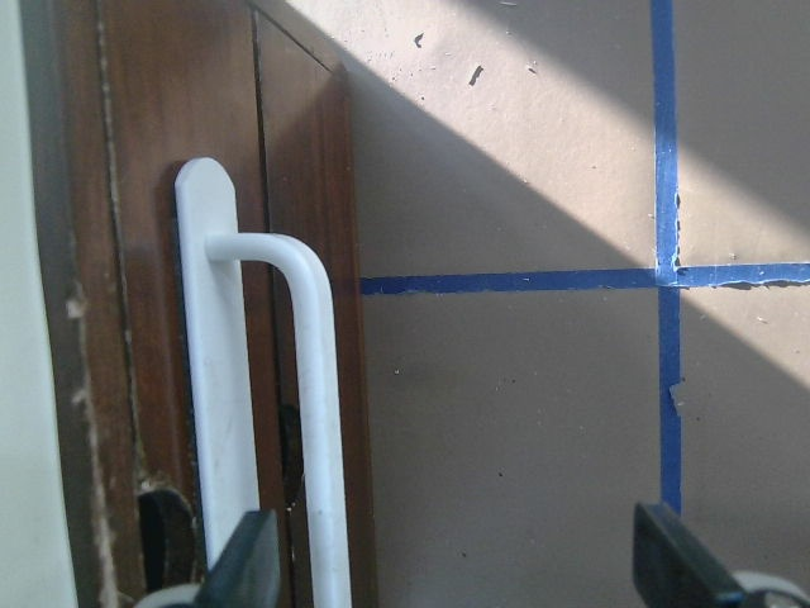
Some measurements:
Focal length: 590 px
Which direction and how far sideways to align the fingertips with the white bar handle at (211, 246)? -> left: 0.064m
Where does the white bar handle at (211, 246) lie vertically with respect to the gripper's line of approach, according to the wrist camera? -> up: 0.074m
